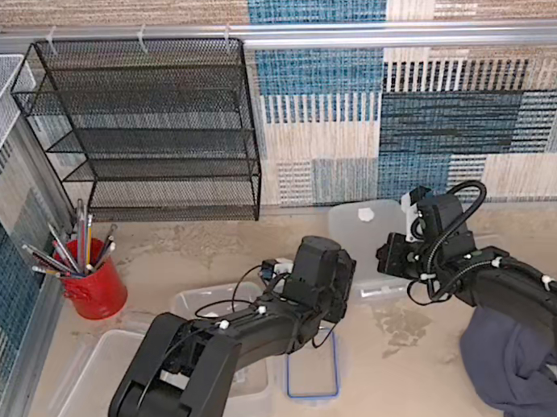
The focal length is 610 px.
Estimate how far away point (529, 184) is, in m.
1.240
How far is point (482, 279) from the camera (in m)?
0.765
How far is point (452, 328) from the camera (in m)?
1.049
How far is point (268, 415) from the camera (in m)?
0.953
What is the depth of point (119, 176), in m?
1.169
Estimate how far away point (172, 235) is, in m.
1.195
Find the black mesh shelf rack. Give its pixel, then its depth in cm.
(141, 122), 111.2 cm
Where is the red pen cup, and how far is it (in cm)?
(93, 281), 101.3 cm
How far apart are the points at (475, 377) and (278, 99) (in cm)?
58.0
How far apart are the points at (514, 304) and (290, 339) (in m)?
0.275
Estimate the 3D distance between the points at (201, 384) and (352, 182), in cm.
72.2
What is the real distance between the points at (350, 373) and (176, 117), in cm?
55.4
